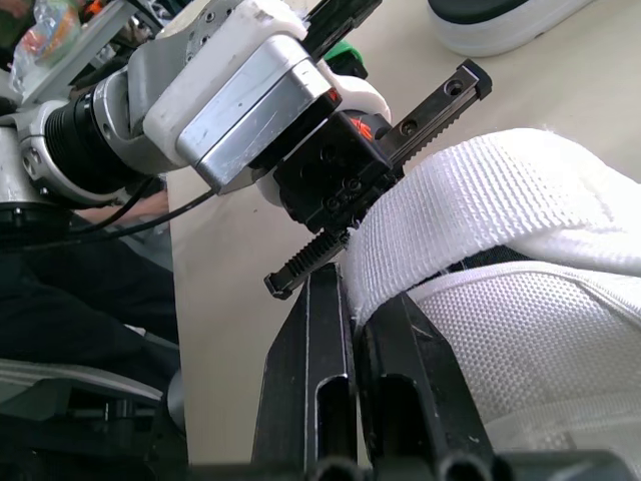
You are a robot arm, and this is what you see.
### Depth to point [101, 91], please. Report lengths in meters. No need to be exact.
0.19 meters from the camera.

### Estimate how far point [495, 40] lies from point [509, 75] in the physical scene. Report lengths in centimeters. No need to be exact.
Somewhere around 2 centimeters.

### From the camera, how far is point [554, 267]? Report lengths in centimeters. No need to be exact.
8 centimeters or so.

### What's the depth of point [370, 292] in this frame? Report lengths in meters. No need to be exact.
It's about 0.07 meters away.

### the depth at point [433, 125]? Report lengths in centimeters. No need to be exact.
It's roughly 13 centimeters from the lens.

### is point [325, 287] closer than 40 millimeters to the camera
No.

